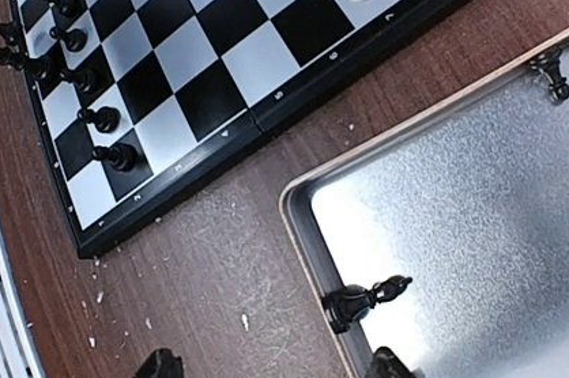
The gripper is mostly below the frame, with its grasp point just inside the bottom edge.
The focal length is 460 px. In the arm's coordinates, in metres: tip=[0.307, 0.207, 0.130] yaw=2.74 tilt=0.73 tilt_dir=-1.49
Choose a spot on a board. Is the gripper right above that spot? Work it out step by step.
Board: at (219, 23)
Spot straight below the gripper: (370, 294)
Error right in the picture ≈ -0.069 m
Error up in the picture ≈ 0.137 m
Picture right, in the arm's axes = (cos(yaw), sin(yaw)) = (cos(2.74), sin(2.74)) = (-0.920, 0.391)
Picture up, in the arm's axes = (-sin(yaw), cos(yaw)) = (-0.391, -0.920)
Move = error right × picture right + error up × picture up = -0.069 × (-0.920, 0.391) + 0.137 × (-0.391, -0.920) = (0.010, -0.153) m
New position = tip + move = (0.307, 0.207) + (0.010, -0.153) = (0.317, 0.054) m
Distance to move = √(0.010² + (-0.153)²) = 0.153 m
Lined up (within 0.02 m)? 0.153 ≥ 0.02, so no
